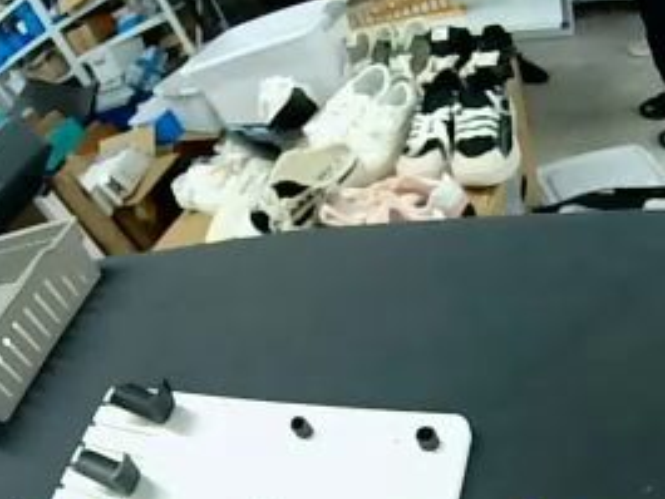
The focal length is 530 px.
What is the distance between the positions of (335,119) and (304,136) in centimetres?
6.8

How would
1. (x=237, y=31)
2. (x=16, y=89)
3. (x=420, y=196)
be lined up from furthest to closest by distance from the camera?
(x=16, y=89), (x=237, y=31), (x=420, y=196)

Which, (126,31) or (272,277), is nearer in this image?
(272,277)

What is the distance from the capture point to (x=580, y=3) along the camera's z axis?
2626 millimetres

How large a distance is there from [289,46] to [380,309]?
93.3 cm

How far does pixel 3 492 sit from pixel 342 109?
2.835 feet

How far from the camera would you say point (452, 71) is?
1027mm

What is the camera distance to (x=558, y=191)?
1.488 m

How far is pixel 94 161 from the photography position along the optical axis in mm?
2203

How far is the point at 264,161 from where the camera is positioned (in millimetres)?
1059

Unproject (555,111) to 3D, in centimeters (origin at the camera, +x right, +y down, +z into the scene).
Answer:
(86.7, -56.2, 190.4)

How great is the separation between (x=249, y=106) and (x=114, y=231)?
2.127 feet

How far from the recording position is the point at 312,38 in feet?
3.746

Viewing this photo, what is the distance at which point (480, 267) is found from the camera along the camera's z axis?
0.374 m

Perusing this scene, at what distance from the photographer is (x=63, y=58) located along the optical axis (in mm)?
3836

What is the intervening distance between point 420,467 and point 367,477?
1.19 inches

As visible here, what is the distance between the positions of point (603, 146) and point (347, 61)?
3.178 feet

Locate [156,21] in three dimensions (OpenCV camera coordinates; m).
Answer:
(-1.174, -1.604, 3.268)

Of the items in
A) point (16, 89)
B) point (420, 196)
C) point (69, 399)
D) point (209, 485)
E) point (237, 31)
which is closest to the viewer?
point (209, 485)

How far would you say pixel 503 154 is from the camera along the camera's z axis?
2.713 feet

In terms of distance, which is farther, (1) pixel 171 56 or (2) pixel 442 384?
(1) pixel 171 56

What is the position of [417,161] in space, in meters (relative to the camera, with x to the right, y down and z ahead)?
(0.144, -0.151, 0.884)
